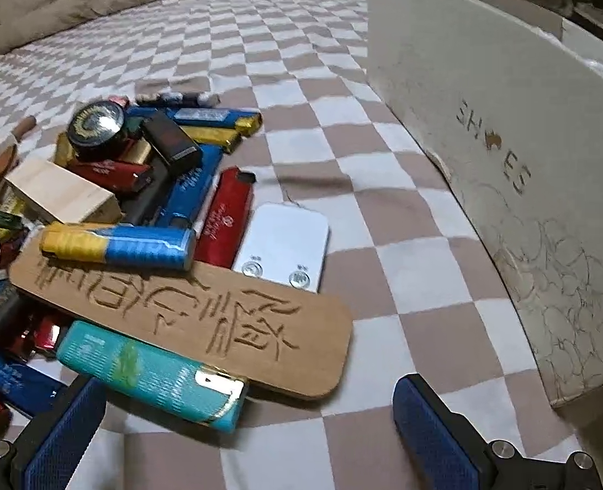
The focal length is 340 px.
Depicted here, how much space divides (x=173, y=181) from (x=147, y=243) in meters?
0.079

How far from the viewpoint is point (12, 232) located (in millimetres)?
180

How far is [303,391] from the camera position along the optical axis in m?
0.111

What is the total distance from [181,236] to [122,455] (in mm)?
93

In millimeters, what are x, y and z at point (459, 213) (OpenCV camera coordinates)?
(92, -20, 181)

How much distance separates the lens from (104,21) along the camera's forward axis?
62.3 centimetres

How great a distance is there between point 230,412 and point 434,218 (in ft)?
0.463

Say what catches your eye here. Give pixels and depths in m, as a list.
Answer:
- white box (524,175): 0.126 m
- teal lighter (152,377): 0.105 m
- carved wooden plaque (193,308): 0.127 m

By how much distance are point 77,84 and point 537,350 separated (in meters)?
0.547

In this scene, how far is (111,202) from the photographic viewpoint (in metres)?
0.169

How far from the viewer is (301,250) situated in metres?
0.159

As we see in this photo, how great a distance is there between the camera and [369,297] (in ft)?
0.476

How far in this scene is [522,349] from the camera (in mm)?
127

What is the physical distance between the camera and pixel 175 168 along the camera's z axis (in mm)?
194

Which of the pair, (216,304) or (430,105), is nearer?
(216,304)

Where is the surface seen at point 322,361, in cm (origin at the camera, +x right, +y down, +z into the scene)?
(0.8, 4.2, 11.8)

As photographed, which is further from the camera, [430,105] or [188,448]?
[430,105]

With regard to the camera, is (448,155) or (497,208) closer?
(497,208)
